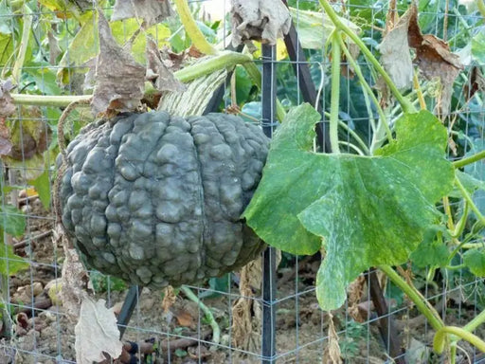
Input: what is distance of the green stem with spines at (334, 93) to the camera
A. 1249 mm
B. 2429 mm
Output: A
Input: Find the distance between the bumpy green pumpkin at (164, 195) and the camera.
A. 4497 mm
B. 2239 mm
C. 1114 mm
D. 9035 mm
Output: C
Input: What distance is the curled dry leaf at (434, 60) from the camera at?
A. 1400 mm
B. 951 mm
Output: A
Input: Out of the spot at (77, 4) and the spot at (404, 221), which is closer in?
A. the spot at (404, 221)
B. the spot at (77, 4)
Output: A
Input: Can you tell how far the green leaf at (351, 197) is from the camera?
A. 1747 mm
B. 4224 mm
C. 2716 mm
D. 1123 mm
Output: D
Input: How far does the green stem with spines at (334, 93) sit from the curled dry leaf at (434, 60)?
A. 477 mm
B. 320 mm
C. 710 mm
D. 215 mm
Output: D
